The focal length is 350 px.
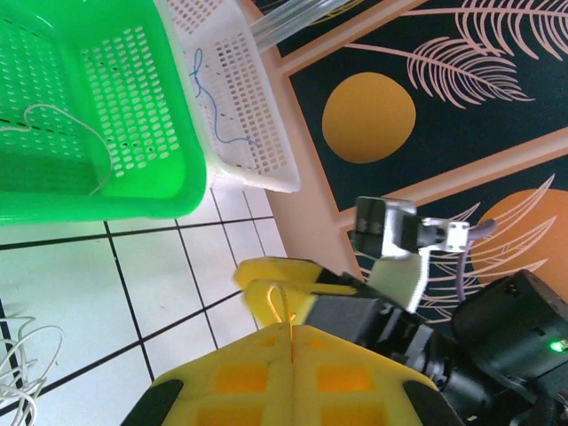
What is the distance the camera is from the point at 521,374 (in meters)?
0.210

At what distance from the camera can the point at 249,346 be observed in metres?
0.077

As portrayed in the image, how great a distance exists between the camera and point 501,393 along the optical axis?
0.227 meters

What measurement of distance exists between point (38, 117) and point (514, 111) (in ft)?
2.235

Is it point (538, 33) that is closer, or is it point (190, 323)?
point (190, 323)

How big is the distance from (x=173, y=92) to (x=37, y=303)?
205 mm

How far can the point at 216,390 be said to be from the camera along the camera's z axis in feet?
0.212

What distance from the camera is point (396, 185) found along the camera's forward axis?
0.672 m

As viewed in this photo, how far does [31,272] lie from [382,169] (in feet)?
1.923

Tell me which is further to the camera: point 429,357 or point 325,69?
point 325,69

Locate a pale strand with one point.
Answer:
(83, 124)

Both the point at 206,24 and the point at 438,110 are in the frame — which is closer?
the point at 206,24

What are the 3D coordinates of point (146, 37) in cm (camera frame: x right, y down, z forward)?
(-13.0, -17.0, 33.3)

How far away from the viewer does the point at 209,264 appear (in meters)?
0.443

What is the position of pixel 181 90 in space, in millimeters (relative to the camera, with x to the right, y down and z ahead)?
(-93, -115, 324)

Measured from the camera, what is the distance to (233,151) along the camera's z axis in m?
0.575

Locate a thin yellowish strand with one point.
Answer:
(273, 301)

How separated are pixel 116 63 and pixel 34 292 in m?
0.222

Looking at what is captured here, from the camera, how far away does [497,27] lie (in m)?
0.600
